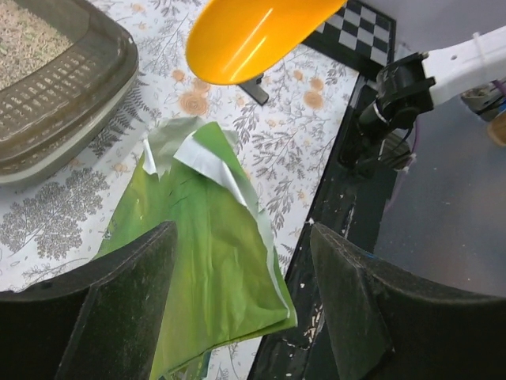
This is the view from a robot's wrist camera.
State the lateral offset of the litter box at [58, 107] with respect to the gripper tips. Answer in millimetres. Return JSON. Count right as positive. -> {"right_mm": -203}
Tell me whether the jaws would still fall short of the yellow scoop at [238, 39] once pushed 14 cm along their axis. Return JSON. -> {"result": false}
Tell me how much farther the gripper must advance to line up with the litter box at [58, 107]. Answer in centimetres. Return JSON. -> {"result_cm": 20.1}
